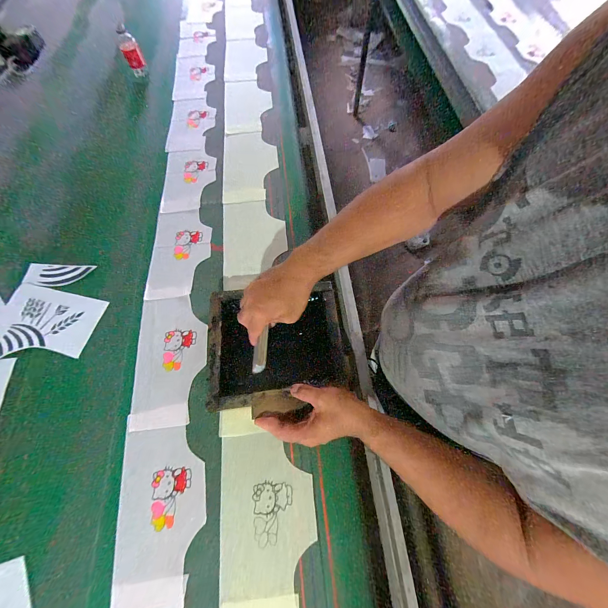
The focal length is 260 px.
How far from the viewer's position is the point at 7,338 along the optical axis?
0.54 meters

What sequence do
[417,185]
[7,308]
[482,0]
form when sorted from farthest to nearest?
[482,0] > [7,308] > [417,185]

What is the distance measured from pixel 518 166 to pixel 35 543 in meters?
0.84

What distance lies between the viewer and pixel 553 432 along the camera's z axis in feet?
0.67

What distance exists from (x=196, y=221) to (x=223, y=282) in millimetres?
198

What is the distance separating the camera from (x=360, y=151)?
2.30 meters

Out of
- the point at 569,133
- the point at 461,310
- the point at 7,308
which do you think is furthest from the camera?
the point at 7,308

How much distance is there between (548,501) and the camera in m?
0.23

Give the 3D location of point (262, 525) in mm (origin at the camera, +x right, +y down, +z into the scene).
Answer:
(-67, 356, 417)

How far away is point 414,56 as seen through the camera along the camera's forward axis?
4.072ft

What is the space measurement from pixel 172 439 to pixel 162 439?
0.061ft

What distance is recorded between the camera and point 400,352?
15.08 inches

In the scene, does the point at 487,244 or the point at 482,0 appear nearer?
the point at 487,244

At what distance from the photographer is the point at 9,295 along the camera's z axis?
581 millimetres

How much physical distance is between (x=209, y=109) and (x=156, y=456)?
3.256ft

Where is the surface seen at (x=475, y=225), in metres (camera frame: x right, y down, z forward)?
(0.181, -0.083, 0.273)

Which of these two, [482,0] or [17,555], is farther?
[482,0]

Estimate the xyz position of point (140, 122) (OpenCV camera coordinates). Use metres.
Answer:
(-0.916, -1.017, 1.446)

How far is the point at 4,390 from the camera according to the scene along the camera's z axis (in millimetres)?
504

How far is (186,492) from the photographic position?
432mm

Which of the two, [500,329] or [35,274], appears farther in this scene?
[35,274]

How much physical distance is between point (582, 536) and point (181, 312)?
0.62 metres

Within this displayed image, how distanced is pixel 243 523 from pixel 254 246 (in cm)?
54.1
